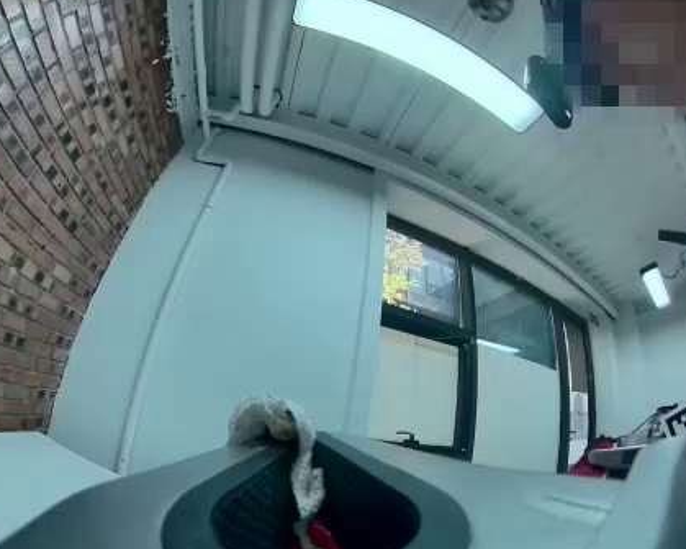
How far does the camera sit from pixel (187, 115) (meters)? approximately 1.275 m
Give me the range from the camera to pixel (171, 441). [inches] approximately 26.8 in
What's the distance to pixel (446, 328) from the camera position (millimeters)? approximately 1706 mm
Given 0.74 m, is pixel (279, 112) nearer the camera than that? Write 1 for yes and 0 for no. 0
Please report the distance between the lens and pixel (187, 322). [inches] approximately 36.3 in
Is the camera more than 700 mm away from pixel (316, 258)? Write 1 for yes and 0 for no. 1
